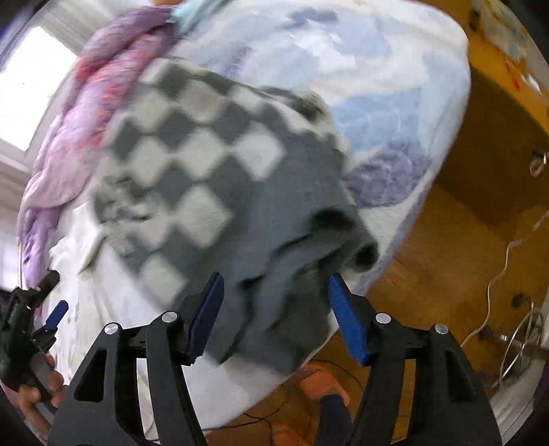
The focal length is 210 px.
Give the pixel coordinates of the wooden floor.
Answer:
(463,241)

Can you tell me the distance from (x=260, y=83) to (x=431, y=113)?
1.001 ft

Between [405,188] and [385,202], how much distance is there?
1.50 inches

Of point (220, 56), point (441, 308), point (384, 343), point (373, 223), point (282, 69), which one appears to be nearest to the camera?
point (384, 343)

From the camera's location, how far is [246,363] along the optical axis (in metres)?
0.21

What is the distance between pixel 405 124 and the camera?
0.25 metres

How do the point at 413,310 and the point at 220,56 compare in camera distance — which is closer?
the point at 220,56

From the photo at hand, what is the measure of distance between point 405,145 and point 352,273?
19.6 cm

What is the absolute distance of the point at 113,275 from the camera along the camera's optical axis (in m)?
0.32

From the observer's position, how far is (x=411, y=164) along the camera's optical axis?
0.24 metres

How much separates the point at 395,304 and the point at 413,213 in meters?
0.53

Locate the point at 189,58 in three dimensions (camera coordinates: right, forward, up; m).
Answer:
(-0.274, 0.476, 0.521)

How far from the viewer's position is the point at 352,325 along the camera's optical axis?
76 mm

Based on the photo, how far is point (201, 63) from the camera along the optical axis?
0.43m

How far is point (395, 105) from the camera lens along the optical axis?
25.4 cm

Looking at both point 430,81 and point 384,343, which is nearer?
point 384,343

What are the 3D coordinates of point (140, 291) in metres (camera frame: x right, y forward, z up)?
(-0.227, 0.287, -0.115)

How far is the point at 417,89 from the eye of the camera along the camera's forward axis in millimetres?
248
